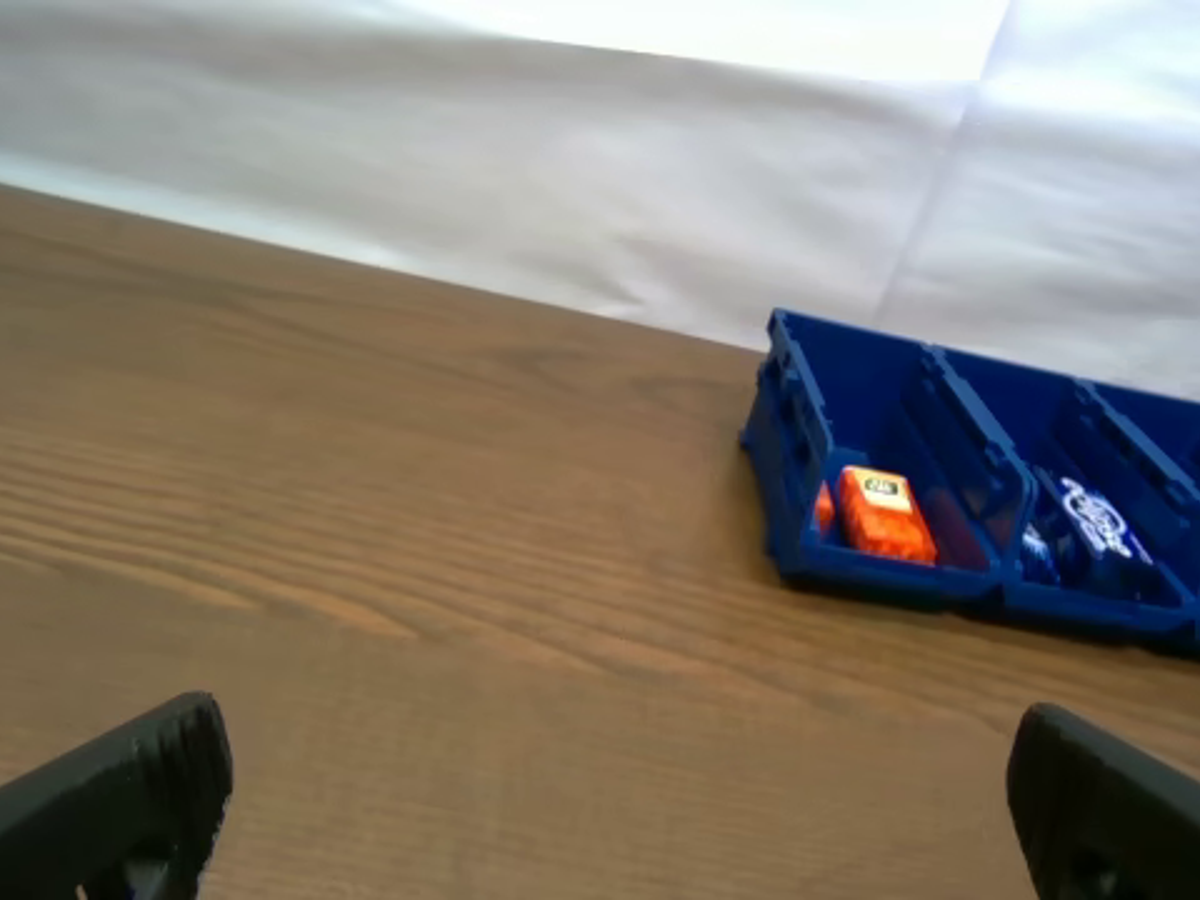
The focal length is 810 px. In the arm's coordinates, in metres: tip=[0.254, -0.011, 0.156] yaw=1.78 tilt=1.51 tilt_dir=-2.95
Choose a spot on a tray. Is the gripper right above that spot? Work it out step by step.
Tray: pixel (871, 571)
Spot straight below the gripper: below the image
Error right in the image ~ 0.142 m
Error up in the image ~ 0.237 m
Image right, in the arm's axes = (cos(yaw), sin(yaw)) = (cos(1.78), sin(1.78)) = (-0.208, 0.978)
Image up, in the arm's axes = (-sin(yaw), cos(yaw)) = (-0.978, -0.208)
Move = error right * image right + error up * image up = 0.142 * (-0.208, 0.978) + 0.237 * (-0.978, -0.208) = (-0.261, 0.090) m
Target = tip + move = (0.254, -0.011) + (-0.261, 0.090) = (-0.007, 0.079) m
Length of the move = sqrt((-0.261)**2 + 0.090**2) = 0.276 m
Lined up (within 0.02 m)? 0.276 >= 0.02, so no
